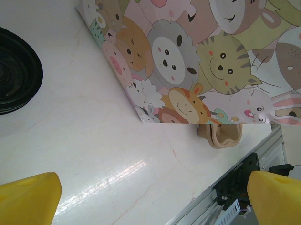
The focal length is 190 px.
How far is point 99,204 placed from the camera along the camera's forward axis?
282 millimetres

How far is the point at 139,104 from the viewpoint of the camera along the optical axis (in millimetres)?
296

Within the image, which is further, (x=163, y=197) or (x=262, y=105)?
(x=163, y=197)

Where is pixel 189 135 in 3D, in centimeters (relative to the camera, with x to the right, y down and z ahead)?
(8.3, 5.0, 39.8)

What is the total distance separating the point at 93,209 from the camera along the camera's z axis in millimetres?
276

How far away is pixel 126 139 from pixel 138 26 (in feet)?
0.597

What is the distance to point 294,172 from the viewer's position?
37.1cm

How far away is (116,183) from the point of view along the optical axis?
299mm

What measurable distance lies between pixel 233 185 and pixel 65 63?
1.498 feet

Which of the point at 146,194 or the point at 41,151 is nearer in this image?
the point at 41,151

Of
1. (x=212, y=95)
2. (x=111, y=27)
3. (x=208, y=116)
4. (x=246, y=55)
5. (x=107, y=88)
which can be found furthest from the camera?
(x=107, y=88)

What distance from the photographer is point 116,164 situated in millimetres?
301

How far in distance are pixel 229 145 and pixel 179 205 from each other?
0.525ft

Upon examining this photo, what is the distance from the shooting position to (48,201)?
85 millimetres

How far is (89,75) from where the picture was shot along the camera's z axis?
0.280 m

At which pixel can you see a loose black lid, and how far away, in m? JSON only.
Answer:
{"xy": [12, 70], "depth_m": 0.205}

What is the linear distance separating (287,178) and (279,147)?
0.706 m

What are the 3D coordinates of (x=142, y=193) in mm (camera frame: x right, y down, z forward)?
(-14, 141, 326)
